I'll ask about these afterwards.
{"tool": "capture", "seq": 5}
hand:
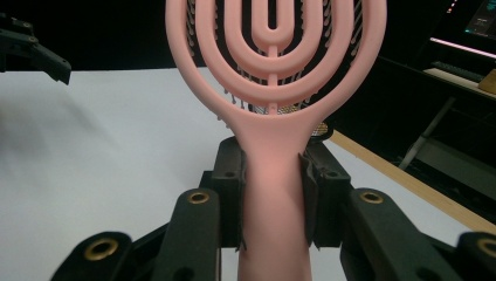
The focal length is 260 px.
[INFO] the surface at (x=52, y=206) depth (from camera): 0.22 metres
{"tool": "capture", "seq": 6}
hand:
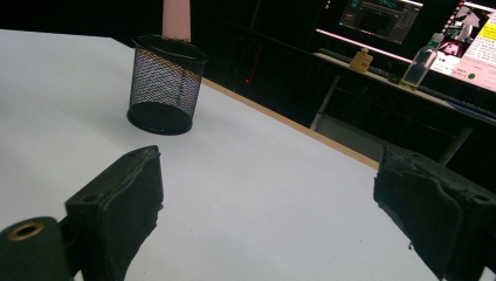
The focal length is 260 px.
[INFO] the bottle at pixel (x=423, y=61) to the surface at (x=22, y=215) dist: 1.42 metres
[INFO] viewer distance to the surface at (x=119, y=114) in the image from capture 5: 0.36 metres
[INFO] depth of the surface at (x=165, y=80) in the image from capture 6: 0.28 metres
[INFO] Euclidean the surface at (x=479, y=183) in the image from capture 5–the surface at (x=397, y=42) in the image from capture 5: 0.88 metres
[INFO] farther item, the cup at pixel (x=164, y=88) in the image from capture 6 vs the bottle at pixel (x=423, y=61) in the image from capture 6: The bottle
